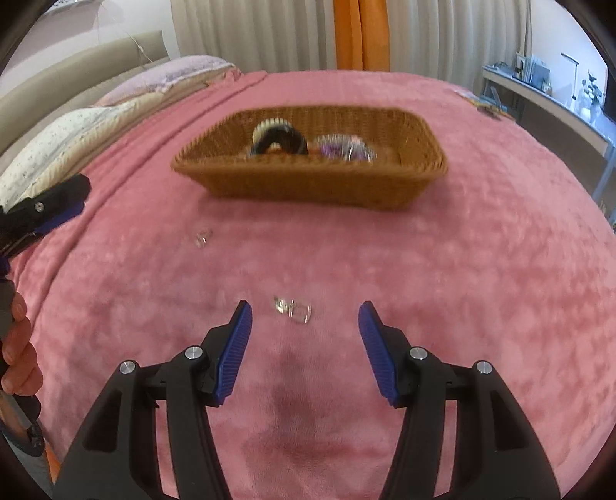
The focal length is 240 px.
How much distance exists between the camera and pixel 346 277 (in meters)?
0.179

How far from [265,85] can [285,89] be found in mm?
202

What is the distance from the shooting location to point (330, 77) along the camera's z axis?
0.842 m

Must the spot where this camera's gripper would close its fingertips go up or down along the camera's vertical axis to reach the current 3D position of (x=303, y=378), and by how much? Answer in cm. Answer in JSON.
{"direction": "down", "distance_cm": 4.3}

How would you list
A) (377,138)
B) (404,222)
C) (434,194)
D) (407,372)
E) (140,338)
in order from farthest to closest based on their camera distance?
(377,138) → (434,194) → (404,222) → (140,338) → (407,372)

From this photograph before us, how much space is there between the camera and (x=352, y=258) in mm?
190

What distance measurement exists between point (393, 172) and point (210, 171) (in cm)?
16.5

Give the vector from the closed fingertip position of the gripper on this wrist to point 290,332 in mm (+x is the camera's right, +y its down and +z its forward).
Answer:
(-12, 19, 25)

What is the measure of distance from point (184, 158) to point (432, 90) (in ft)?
3.153

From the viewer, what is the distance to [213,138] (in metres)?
0.281

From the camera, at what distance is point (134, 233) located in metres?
0.243

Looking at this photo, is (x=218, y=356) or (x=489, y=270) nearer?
(x=218, y=356)

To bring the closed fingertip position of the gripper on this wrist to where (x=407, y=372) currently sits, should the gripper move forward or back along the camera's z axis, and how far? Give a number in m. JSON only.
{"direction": "back", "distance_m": 0.062}

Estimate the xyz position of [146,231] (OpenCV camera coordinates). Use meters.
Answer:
(-0.195, -0.022, 0.242)

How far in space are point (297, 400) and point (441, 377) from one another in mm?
94

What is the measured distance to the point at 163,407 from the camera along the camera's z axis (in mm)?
121

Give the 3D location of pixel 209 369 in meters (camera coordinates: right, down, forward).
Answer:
(-0.032, 0.039, 0.065)

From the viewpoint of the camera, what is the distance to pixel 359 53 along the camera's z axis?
132.2 centimetres

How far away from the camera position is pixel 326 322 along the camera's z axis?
15.7 centimetres

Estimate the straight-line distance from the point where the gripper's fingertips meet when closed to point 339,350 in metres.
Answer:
0.037

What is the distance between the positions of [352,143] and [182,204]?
0.726 ft

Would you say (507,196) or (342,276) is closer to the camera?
(342,276)

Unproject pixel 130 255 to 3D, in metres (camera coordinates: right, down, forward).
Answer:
(-0.203, 0.006, 0.218)

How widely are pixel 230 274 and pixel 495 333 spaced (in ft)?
0.718

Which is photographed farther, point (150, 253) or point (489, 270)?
point (150, 253)

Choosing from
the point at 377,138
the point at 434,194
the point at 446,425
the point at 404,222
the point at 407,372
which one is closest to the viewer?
the point at 407,372

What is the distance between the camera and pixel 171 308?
171mm
